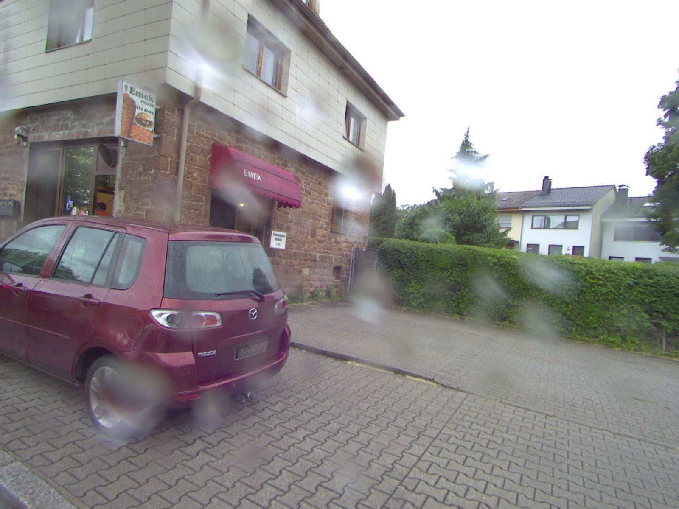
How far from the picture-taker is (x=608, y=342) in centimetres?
1048

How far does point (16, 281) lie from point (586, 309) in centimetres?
1176

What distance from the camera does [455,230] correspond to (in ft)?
60.7

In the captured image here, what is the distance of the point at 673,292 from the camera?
10.2m

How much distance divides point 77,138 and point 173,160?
2.63 m

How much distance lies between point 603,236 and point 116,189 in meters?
41.9

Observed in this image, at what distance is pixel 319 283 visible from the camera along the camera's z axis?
1249 cm

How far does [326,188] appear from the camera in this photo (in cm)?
1265

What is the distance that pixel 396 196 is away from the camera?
40.2m

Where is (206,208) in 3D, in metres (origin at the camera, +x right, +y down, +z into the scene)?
(-2.69, -0.90, 8.46)

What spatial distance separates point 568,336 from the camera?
428 inches

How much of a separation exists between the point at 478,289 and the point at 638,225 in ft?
111

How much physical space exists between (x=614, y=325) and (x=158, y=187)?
35.9 ft

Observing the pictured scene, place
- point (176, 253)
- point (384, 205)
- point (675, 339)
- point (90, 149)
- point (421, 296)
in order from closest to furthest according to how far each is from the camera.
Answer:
point (176, 253) < point (90, 149) < point (675, 339) < point (421, 296) < point (384, 205)

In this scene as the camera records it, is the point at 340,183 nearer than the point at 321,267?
No

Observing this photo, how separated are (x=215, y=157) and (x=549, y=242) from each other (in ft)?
124

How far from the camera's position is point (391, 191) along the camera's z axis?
131ft

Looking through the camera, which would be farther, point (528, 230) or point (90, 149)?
point (528, 230)

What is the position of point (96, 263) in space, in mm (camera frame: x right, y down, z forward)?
(-2091, 72, 3562)

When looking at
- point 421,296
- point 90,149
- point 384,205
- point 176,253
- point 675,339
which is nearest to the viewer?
point 176,253

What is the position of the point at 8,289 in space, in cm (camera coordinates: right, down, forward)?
(-276, 29, 342)

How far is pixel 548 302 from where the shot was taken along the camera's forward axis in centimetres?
1128

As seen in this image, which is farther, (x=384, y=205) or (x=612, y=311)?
(x=384, y=205)
